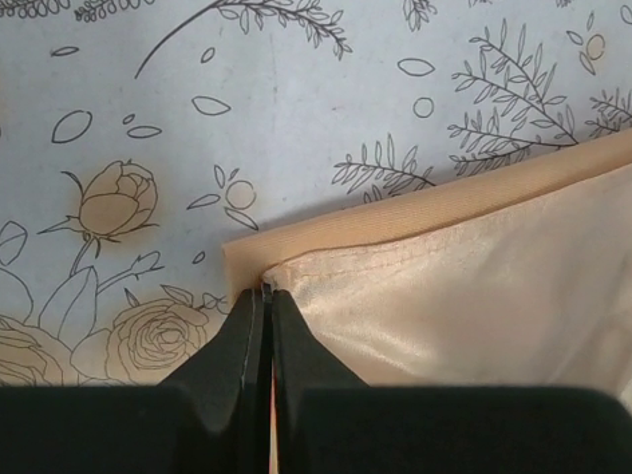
camera to point (549, 319) longer than camera to point (354, 263)? Answer in JSON.

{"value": true}

How much distance separates the camera from point (584, 414)? I need it in cm. Answer in JSON.

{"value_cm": 3}

Please report the distance between the lens and point (374, 234). I need it in cm. Answer in JSON.

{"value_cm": 16}

Can you measure point (354, 263) to point (549, 319)? I need it in cm. Answer in JSON.

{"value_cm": 9}

Find the depth of point (186, 291). I need it in cm. Answer in JSON.

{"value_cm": 14}

depth from camera for point (95, 193)
I need it in cm. Answer in JSON.

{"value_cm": 13}

Could you estimate how far point (410, 125) is from the camera? I need it in cm. Answer in JSON.

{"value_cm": 16}

